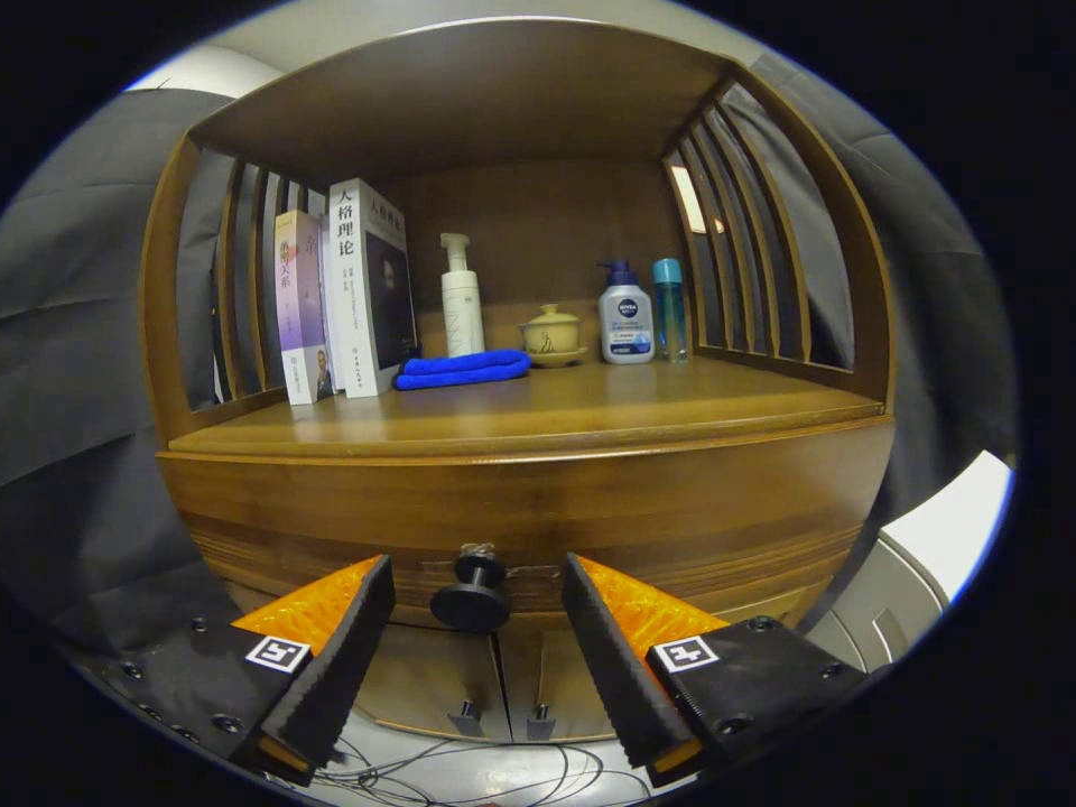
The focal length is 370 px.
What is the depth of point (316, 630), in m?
0.083
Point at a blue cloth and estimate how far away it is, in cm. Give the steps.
Position in the image: (494, 365)
Edge pixels: (398, 376), (531, 361)
Size in pixels = sqrt((531 - 398)^2 + (376 - 361)^2) = 134 px
Real size: about 13.5 cm
Depth = focal length * real size / size in pixels = 370 * 13.5 / 134 = 37.3 cm
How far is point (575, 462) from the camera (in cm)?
16.4
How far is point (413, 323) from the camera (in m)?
0.475
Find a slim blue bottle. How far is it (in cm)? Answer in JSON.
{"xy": [669, 298], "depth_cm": 37.4}
